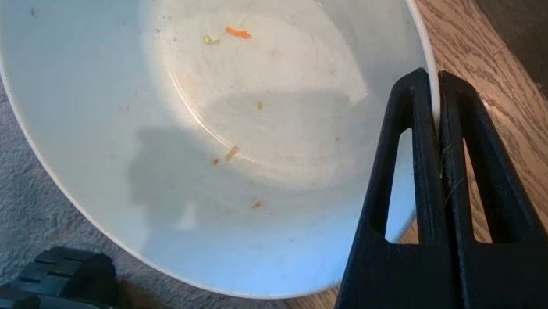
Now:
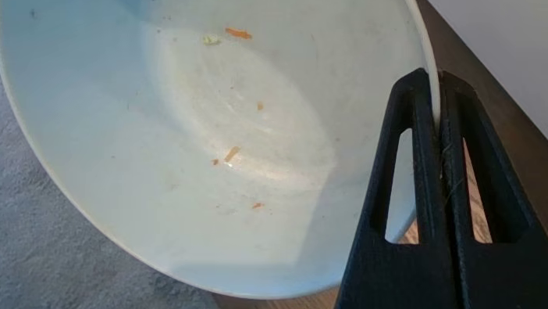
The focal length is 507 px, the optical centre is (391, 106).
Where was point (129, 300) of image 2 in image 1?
hidden
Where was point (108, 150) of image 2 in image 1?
moved
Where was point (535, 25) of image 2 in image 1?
out of view
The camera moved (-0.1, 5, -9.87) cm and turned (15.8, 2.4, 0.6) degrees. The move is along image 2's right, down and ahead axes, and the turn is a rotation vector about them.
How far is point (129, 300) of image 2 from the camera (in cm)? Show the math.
Match in image 1: hidden, so can't triangulate
Depth ≈ 64.2 cm
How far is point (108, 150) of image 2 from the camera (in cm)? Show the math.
Match in image 1: it moved, so can't triangulate
Depth ≈ 15.8 cm
